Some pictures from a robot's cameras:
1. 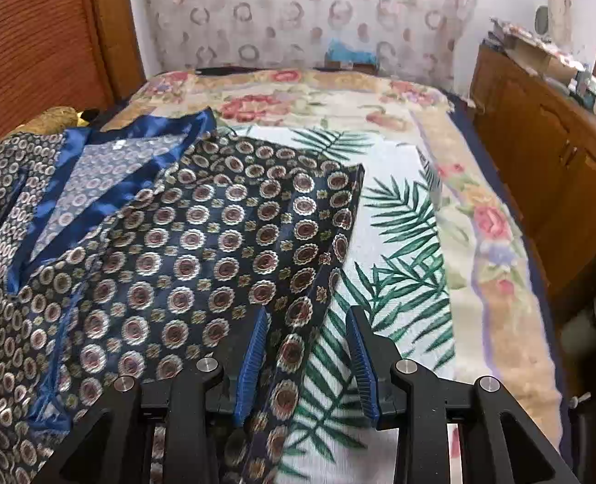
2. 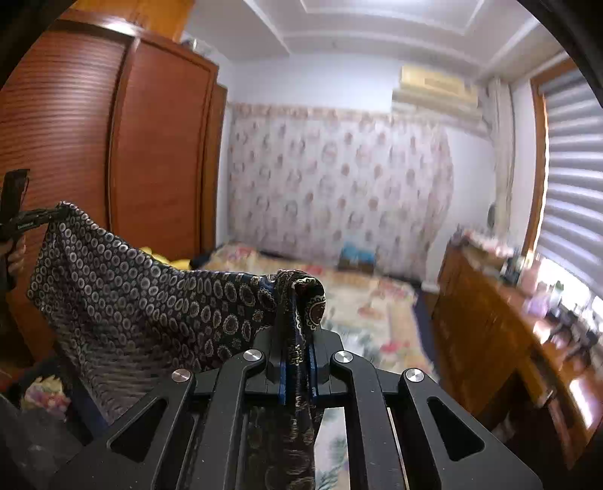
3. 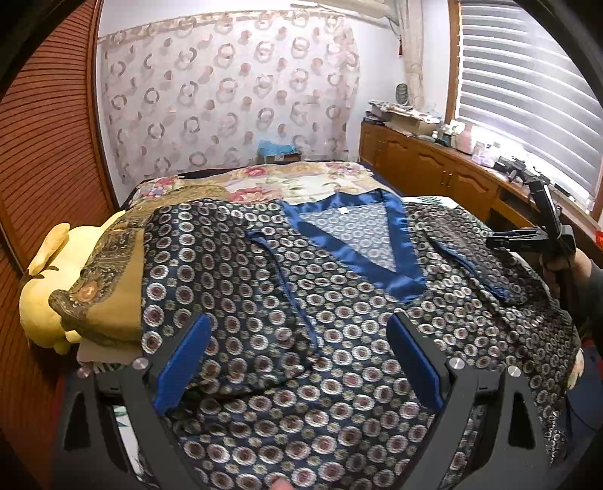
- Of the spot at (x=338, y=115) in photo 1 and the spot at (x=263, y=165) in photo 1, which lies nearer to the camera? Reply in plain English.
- The spot at (x=263, y=165) in photo 1 is closer to the camera.
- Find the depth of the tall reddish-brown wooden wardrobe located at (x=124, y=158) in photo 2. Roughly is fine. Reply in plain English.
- The camera is 83 cm from the tall reddish-brown wooden wardrobe located at (x=124, y=158) in photo 2.
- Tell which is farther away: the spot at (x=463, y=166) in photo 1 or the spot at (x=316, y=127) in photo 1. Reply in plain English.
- Probably the spot at (x=316, y=127) in photo 1.
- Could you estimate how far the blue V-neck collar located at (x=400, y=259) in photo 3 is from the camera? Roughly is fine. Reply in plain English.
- Roughly 28 cm from the viewpoint.
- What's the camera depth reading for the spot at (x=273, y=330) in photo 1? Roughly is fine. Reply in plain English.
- 13 cm or so.
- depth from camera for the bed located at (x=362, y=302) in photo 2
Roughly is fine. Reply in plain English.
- 128 cm from the camera.
